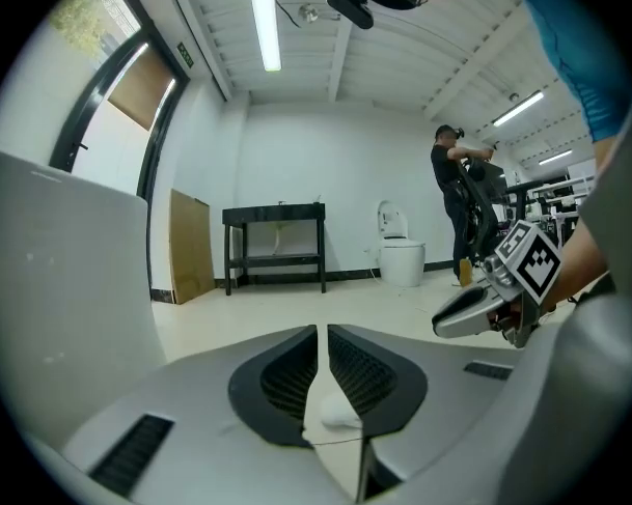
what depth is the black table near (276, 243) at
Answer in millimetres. Approx. 1708 millimetres
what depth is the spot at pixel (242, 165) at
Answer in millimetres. Approx. 1815 millimetres
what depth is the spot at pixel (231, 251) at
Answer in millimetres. Approx. 1673 millimetres
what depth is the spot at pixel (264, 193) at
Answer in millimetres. Approx. 1858 millimetres
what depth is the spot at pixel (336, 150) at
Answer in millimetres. Approx. 1872 millimetres
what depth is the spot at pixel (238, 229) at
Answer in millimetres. Approx. 1800 millimetres
